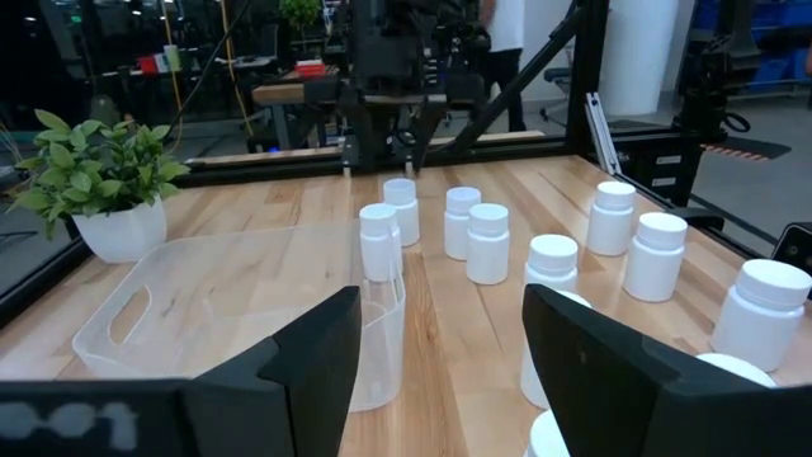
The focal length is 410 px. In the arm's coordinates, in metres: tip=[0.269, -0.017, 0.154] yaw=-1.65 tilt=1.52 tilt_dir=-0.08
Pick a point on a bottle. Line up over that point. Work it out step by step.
Bottle: at (657, 241)
Spot straight below the gripper: below the picture
Gap right in the picture: about 0.189 m
Gap up in the picture: about 0.213 m
Picture right, in the arm's axes = (cos(yaw), sin(yaw)) = (cos(-1.65), sin(-1.65)) = (-0.079, -0.997)
Picture up, in the arm's axes = (-sin(yaw), cos(yaw)) = (0.997, -0.079)
Move = gap right * picture right + gap up * picture up = 0.189 * (-0.079, -0.997) + 0.213 * (0.997, -0.079) = (0.197, -0.205) m
New position = tip + move = (0.269, -0.017) + (0.197, -0.205) = (0.466, -0.222) m
Length of the move = sqrt(0.197^2 + (-0.205)^2) = 0.284 m
Lined up before moving (within 0.02 m)? 0.284 >= 0.02, so no
